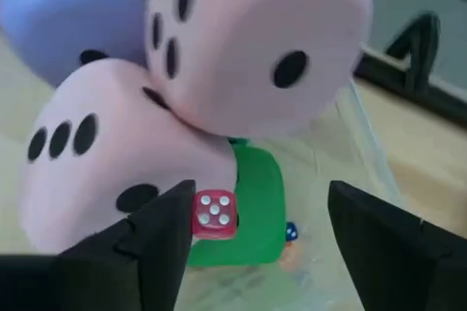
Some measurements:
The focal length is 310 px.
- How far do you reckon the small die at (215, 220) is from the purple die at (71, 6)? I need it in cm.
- About 13.1 cm
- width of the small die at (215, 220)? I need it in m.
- About 0.013 m
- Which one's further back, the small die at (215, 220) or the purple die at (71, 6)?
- The purple die
